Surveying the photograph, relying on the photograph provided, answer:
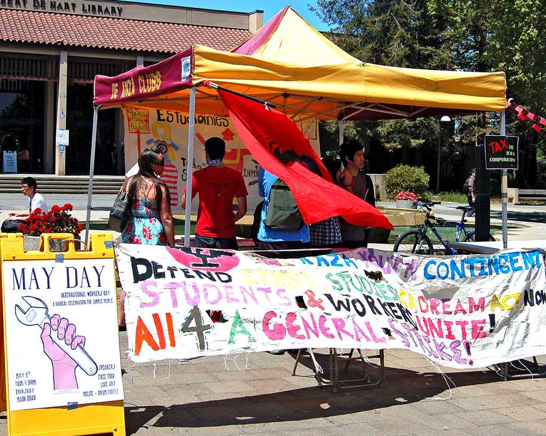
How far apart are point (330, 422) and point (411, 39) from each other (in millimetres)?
32222

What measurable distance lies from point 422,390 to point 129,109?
5.47 m

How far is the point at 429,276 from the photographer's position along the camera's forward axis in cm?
574

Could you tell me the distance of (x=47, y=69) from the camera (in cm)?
3231

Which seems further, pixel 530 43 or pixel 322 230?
pixel 530 43

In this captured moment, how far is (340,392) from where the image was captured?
5.45 meters

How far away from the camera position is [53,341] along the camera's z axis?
4.29m

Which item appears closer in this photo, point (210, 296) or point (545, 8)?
point (210, 296)

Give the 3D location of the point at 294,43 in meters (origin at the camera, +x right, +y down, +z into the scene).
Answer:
(0.25, -2.03, 8.19)

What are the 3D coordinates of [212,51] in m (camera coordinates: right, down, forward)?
(-0.53, -1.43, 6.08)

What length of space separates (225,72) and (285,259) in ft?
6.17

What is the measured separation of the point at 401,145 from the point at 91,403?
32125mm

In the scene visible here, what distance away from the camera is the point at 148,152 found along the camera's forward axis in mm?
6447

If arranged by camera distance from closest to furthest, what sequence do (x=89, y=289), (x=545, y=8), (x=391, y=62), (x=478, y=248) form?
1. (x=89, y=289)
2. (x=478, y=248)
3. (x=545, y=8)
4. (x=391, y=62)

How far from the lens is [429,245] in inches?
437

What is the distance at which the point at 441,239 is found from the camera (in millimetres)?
11470

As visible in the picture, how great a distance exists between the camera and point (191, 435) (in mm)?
4444

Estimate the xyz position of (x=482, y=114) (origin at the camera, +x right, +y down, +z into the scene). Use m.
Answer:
(10.36, -5.12, 34.71)

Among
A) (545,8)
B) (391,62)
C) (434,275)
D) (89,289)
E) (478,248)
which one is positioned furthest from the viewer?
(391,62)

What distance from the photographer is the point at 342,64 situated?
6649 mm

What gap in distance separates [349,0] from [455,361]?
3383 cm

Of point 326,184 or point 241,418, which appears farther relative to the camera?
point 326,184

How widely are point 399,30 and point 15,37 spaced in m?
17.7
